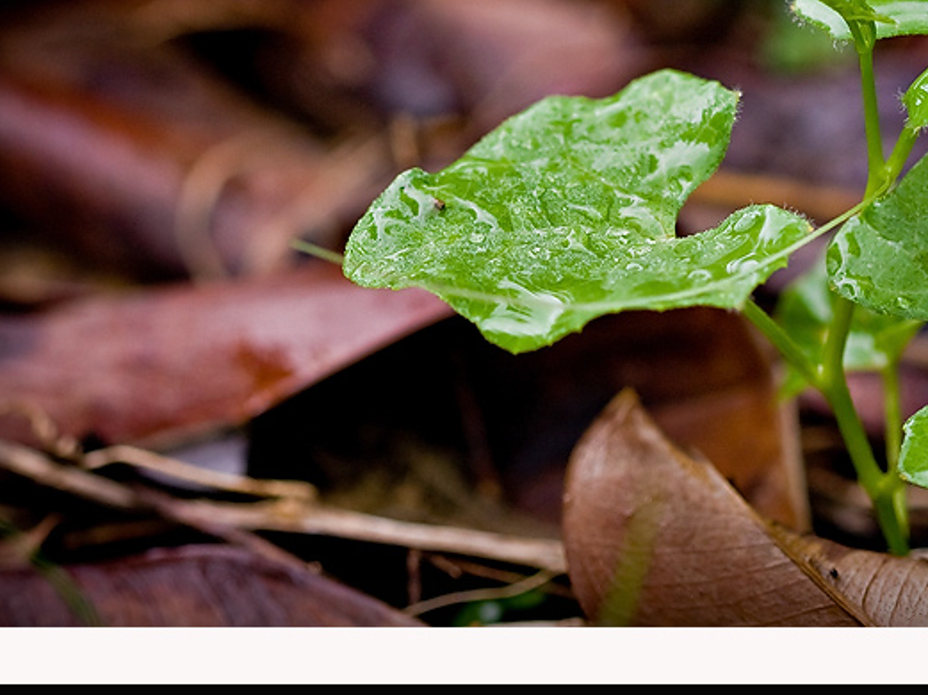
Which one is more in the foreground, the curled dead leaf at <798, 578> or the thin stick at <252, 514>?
The curled dead leaf.

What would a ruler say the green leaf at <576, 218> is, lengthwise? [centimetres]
4.6 cm.

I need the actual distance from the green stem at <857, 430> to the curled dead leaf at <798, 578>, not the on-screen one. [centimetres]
1.7 cm.

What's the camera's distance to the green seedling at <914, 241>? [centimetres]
14.0 cm.

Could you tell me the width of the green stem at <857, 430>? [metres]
0.003 m.

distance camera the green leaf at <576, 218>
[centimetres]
14.2 cm.

